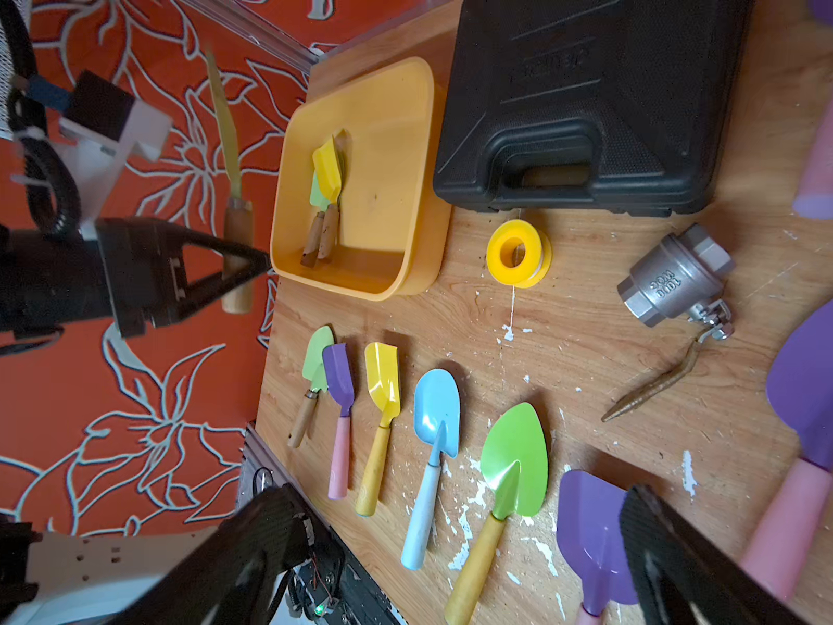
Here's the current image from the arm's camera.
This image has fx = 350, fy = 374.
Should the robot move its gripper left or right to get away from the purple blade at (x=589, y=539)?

left

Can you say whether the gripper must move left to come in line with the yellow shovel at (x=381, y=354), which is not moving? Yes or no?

yes

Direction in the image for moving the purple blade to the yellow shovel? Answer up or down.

up

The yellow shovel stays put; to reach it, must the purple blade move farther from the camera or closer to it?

farther

